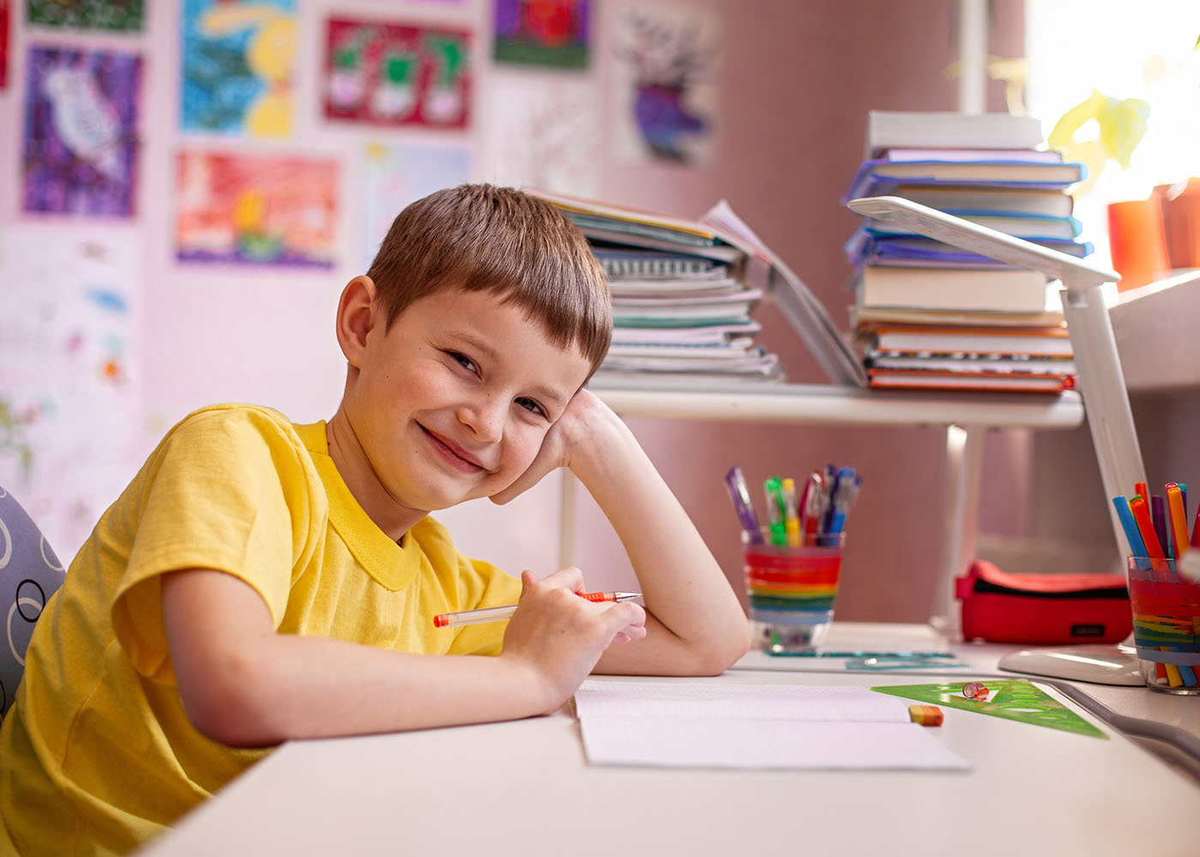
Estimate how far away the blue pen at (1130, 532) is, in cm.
86.8
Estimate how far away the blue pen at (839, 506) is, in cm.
108.5
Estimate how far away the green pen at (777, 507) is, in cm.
109.1
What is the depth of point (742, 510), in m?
1.10
